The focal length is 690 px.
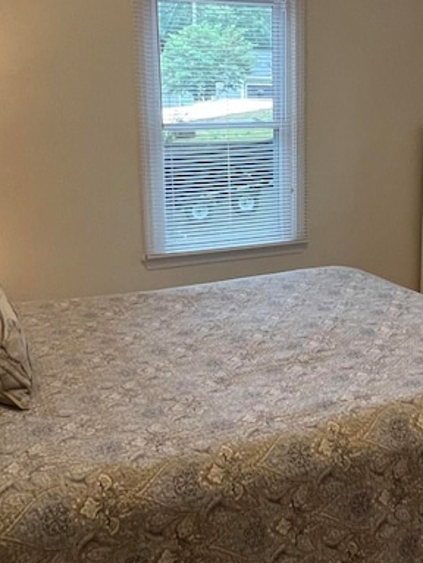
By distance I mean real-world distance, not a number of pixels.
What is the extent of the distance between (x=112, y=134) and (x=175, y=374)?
1.86 meters

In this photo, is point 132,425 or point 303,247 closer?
point 132,425

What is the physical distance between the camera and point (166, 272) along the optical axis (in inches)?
151

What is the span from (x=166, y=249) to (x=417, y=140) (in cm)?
173

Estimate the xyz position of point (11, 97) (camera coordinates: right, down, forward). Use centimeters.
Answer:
(-96, -89, 338)

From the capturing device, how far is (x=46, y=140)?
3.47 meters

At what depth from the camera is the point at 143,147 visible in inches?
143

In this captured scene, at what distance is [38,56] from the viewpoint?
338 cm

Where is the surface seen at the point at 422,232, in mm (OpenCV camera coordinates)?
(1347, -311, 4321)

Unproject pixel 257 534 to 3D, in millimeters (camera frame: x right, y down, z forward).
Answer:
(107, 567, 1575)

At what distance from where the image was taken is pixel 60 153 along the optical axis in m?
3.51

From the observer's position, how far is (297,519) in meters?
1.61

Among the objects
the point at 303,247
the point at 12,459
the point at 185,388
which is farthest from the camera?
the point at 303,247

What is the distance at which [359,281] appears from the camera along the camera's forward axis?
295cm

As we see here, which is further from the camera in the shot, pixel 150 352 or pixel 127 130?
pixel 127 130

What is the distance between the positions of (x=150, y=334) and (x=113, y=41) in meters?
1.74

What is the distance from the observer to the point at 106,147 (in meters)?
3.58

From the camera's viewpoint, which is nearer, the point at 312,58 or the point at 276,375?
the point at 276,375

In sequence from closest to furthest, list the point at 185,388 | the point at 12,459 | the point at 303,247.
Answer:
1. the point at 12,459
2. the point at 185,388
3. the point at 303,247

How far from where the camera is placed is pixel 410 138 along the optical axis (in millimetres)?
4195

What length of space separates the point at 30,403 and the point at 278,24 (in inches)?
106

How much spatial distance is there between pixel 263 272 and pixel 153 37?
144 centimetres

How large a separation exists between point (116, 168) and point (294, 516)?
2.40 metres
